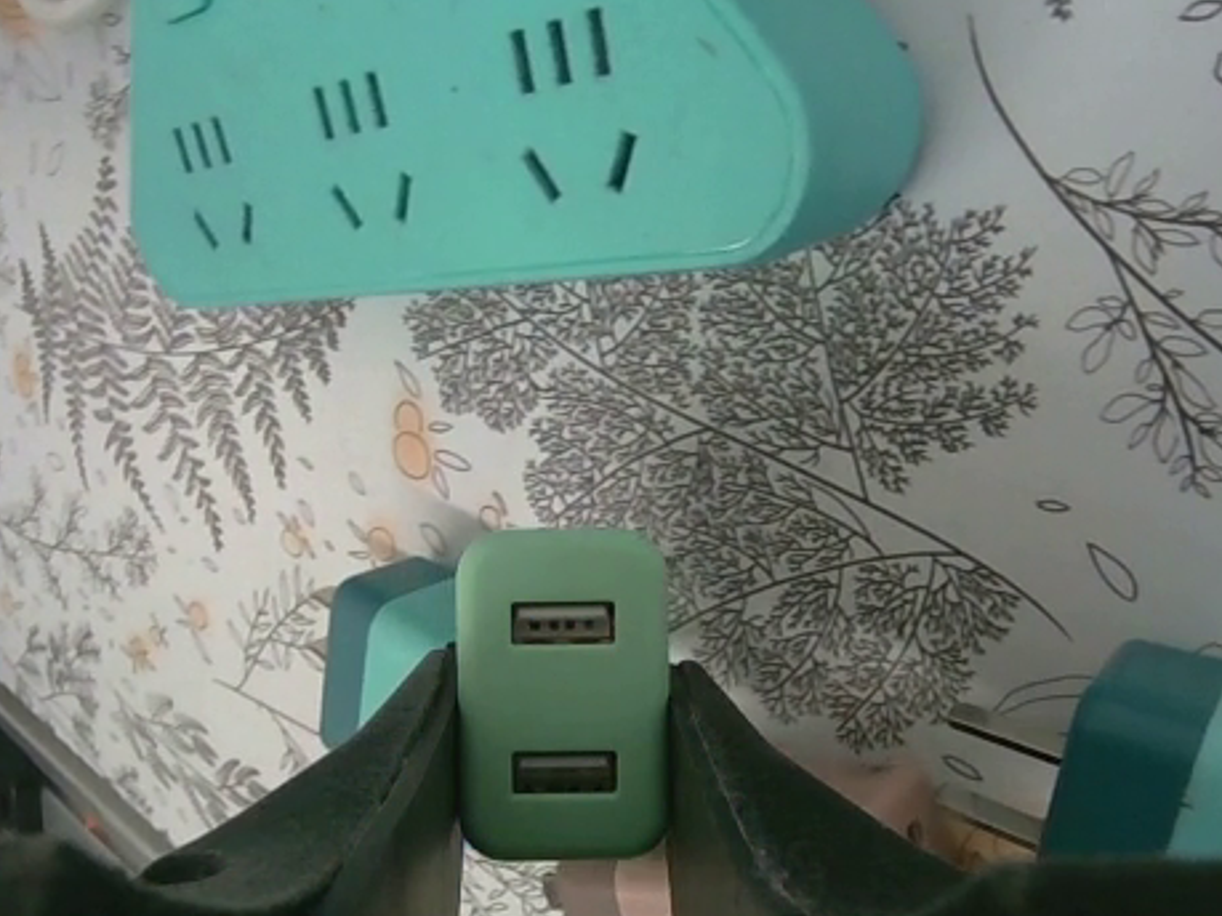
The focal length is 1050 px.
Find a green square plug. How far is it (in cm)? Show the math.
Position in the image: (563, 605)
Endpoints: (560, 530), (565, 857)
Size in the image = sqrt((565 - 560)^2 + (857 - 530)^2) = 327 px
Physical size: about 3.9 cm
Depth = focal length * physical size / size in the image = 1050 * 3.9 / 327 = 12.5 cm
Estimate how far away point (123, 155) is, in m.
0.265
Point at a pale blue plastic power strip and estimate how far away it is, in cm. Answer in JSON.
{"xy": [392, 99], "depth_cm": 15.1}
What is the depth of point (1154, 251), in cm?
12.5
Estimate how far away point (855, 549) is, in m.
0.159
